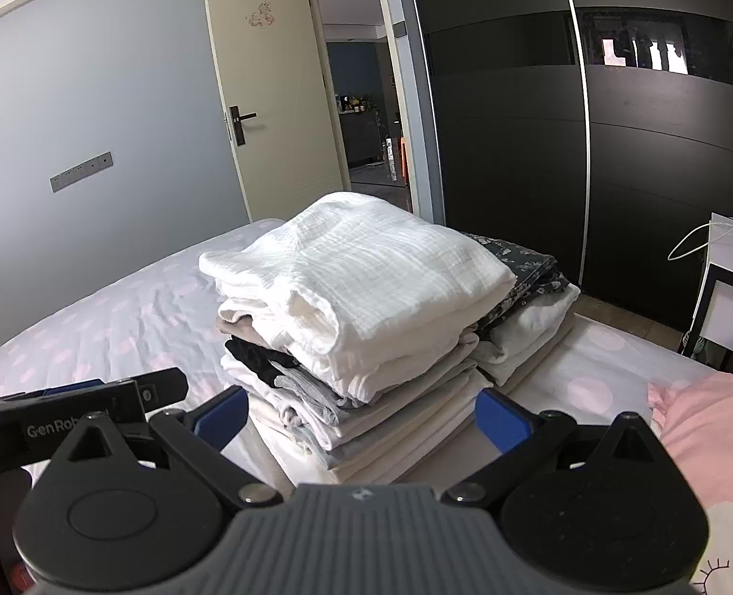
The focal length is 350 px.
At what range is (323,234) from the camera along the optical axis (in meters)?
0.398

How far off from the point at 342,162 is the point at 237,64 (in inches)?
40.85

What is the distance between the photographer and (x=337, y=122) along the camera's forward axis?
230.0 cm

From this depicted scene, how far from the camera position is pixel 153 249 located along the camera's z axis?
72.51 inches

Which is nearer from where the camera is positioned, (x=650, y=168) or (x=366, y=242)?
(x=366, y=242)

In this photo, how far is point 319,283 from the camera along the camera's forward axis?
28.0 centimetres

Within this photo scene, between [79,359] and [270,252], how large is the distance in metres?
0.720

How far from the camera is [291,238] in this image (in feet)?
1.286

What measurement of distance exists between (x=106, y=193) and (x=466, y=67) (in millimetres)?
2021

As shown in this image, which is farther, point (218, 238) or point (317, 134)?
point (317, 134)

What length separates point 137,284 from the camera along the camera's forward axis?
1101mm

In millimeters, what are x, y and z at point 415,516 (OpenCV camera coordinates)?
(8, 36, 50)

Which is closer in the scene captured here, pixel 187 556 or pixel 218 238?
pixel 187 556

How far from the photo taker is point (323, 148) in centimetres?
228.8

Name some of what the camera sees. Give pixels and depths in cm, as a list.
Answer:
- wardrobe (512, 126): 132.1 cm

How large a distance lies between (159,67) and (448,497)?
7.766 feet

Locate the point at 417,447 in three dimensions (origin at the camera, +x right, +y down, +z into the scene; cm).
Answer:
(5.6, 16.1, 35.7)

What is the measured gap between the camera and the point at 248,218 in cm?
215.3
